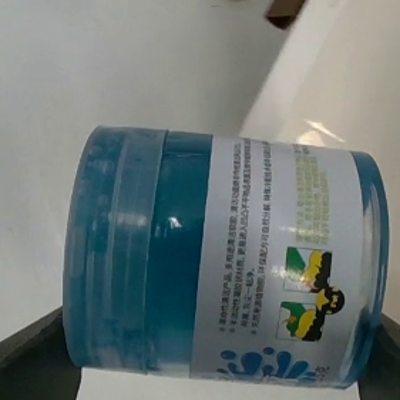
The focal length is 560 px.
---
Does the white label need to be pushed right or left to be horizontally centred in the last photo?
Left
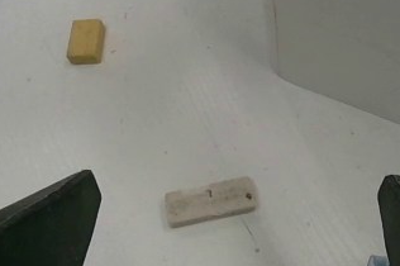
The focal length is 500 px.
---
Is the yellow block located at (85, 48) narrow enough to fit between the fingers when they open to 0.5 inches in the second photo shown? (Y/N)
N
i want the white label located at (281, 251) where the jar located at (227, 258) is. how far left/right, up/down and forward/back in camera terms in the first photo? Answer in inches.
0.5 inches left / 0.1 inches down / 0.0 inches back
